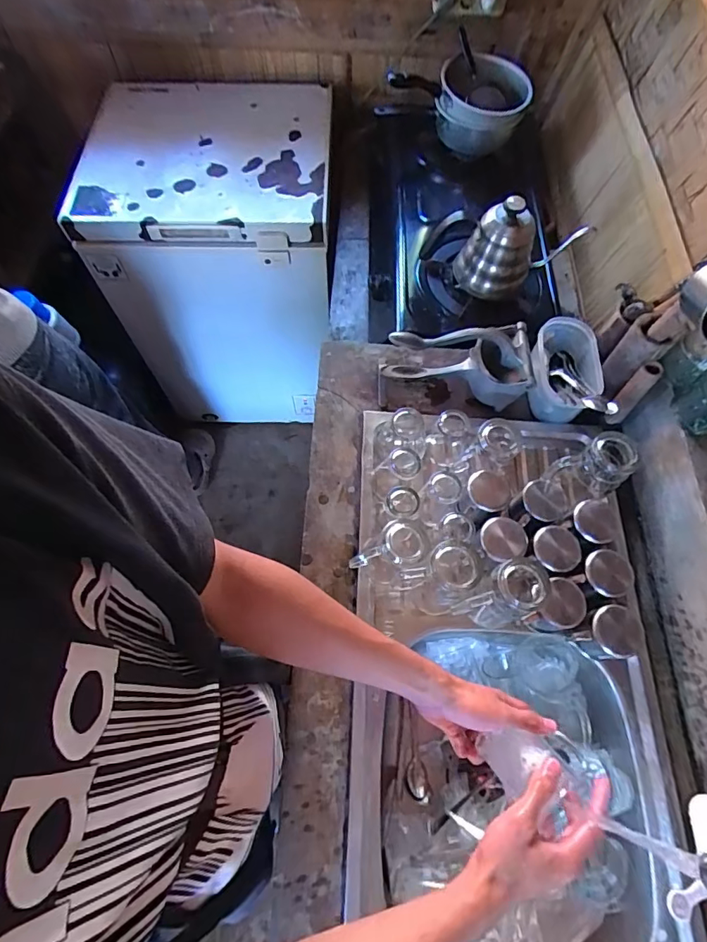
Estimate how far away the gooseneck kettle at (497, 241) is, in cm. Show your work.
Opposite edges: (421, 263), (594, 229)
Actual span ≈ 32.7 cm
Span in the image = √((594 - 421)² + (263 - 229)²) = 176 px
Focal length ≈ 480 px
Depth = focal length × actual span / span in the image = 480 × 32.7 / 176 = 89.2 cm
